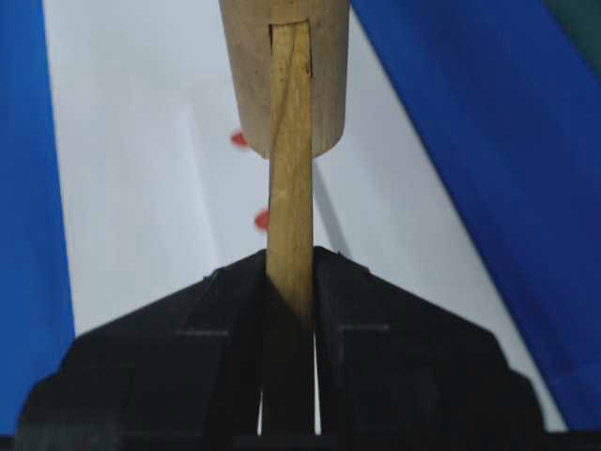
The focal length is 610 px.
[request] Estimate the camera's range to the spot at (178,157). Give it in mm. Roughly is fine.
[reply] I'd estimate 378 millimetres.
[request] Which one is farther, camera-wise: the spot at (290,295) or the spot at (81,22)?
[reply] My answer is the spot at (81,22).
[request] is the spot at (113,238) nearer to camera compared to the spot at (255,265)
Answer yes or no.
[reply] No
